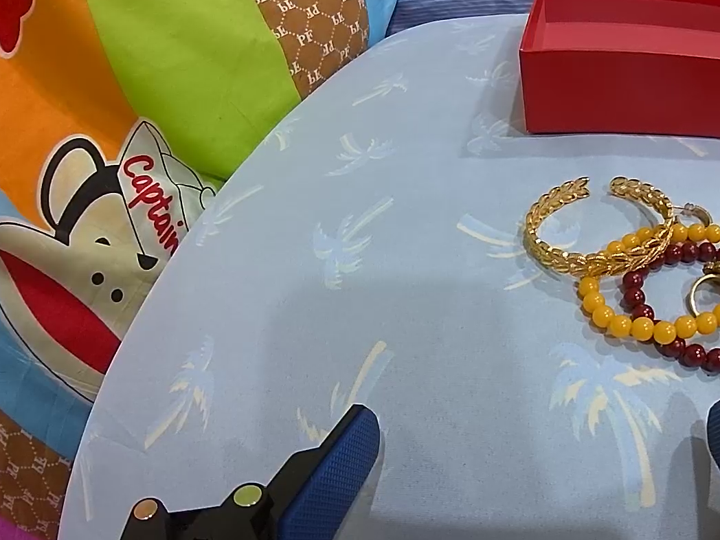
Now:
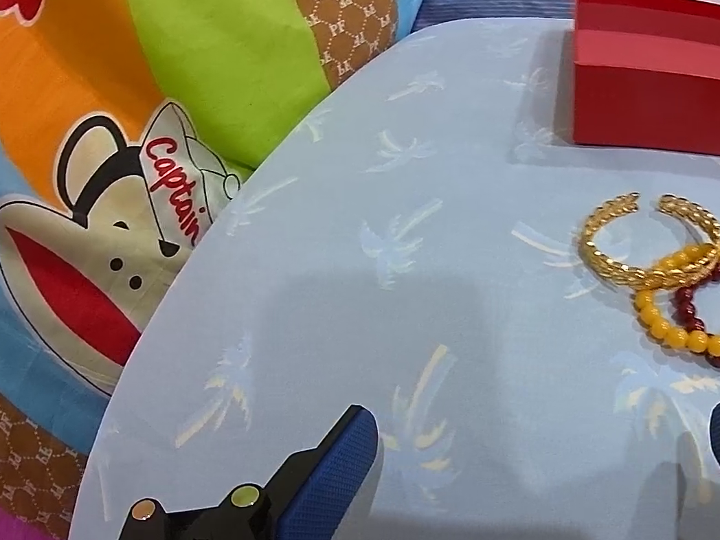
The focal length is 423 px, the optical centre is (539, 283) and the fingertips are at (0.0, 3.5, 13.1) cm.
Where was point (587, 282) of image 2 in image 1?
[529, 272]
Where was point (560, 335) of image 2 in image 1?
[498, 327]
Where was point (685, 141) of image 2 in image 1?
[647, 123]
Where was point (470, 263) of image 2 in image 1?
[414, 259]
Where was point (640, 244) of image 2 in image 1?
[590, 230]
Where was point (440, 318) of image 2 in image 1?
[381, 315]
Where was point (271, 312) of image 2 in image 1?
[229, 316]
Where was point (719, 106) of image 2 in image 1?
[683, 83]
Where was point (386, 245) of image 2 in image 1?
[335, 246]
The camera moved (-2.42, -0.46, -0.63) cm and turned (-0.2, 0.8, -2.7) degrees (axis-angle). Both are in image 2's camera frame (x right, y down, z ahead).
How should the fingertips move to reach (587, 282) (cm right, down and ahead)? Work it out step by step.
In image 1: (529, 272)
Lens distortion: small
Without the rotation = (529, 272) rotated by (0.2, -0.8, 2.7) degrees = (524, 270)
Disparity in x = 524 − 587 = -63 px
Pixels from centre = 524 − 539 = -15 px
Depth = (focal length × move right − pixels from centre × move ahead) ÷ disparity = (423 × (-2.42) − (-15) × (-0.63)) ÷ (-63) = (-1023.66 − 9.45) ÷ (-63) = -1033.11 ÷ (-63) = 16.4 cm
Right of the camera = (x − centre x) × depth ÷ focal length = (587 − 539) × 16.4 ÷ 423 = 1.9 cm
Down from the camera = (y − centre y) × depth ÷ focal length = (282 − 283) × 16.4 ÷ 423 = 0.0 cm
Offset = (right, down, depth) − fingertips = (1.9, 0.0, 16.4) − (0.0, 3.5, 13.1) = (1.9, -3.5, 3.3) cm
Between the fingers? no
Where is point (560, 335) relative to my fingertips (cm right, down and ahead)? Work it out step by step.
In image 1: (498, 327)
Lens distortion: small
Without the rotation = (498, 327) rotated by (0.2, -0.8, 2.7) degrees = (490, 323)
Disparity in x = 490 − 560 = -70 px
Pixels from centre = 490 − 539 = -49 px
Depth = (focal length × move right − pixels from centre × move ahead) ÷ disparity = (423 × (-2.42) − (-49) × (-0.63)) ÷ (-70) = (-1023.66 − 30.87) ÷ (-70) = -1054.53 ÷ (-70) = 15.1 cm
Right of the camera = (x − centre x) × depth ÷ focal length = (560 − 539) × 15.1 ÷ 423 = 0.7 cm
Down from the camera = (y − centre y) × depth ÷ focal length = (335 − 283) × 15.1 ÷ 423 = 1.9 cm
Offset = (right, down, depth) − fingertips = (0.7, 1.9, 15.1) − (0.0, 3.5, 13.1) = (0.7, -1.6, 2.0) cm
Between the fingers? no
